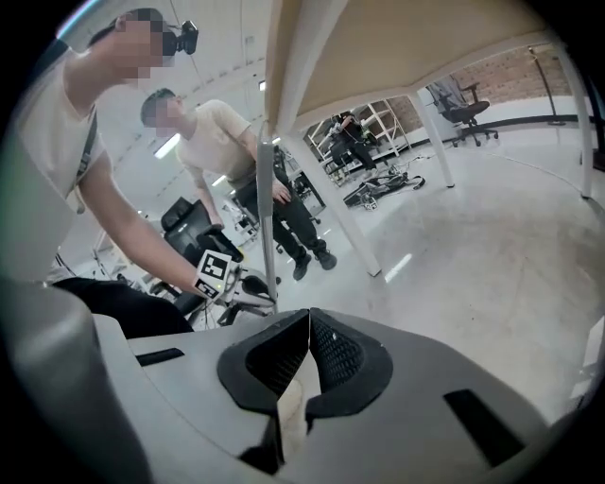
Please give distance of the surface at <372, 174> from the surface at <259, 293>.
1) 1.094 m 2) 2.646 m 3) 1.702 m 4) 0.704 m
2
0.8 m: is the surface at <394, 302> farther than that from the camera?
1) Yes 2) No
2
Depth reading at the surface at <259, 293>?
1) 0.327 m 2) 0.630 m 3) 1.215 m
1
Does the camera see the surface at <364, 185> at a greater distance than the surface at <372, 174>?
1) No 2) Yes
1
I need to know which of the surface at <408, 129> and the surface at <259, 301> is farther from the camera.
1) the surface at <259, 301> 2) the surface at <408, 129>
2
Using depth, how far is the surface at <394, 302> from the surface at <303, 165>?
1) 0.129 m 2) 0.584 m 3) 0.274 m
2
